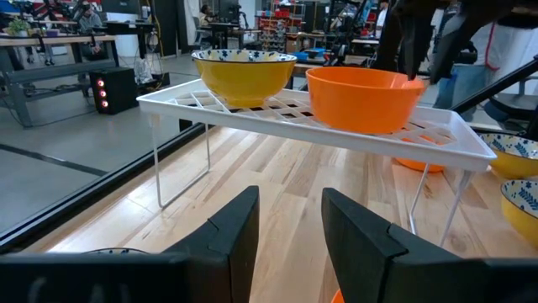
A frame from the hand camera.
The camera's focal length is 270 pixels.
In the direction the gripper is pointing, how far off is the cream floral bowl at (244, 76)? Still 192 millimeters.
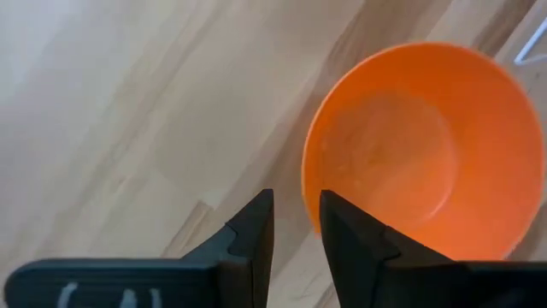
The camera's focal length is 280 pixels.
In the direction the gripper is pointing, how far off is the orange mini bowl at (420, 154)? Still 70 millimeters.
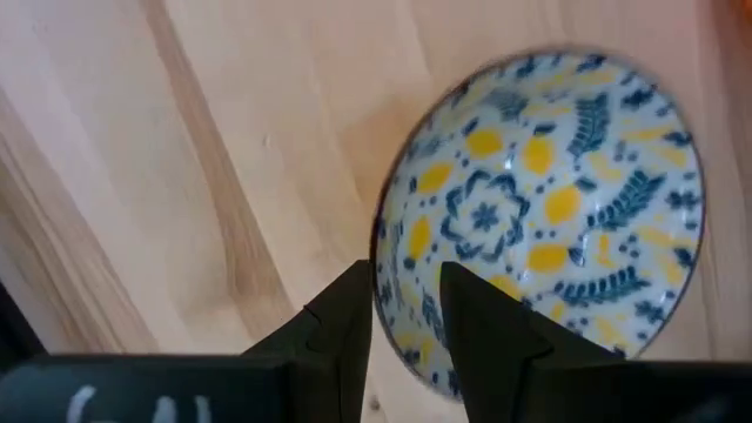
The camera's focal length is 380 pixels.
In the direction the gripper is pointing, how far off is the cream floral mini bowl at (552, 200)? Still 60 millimeters.
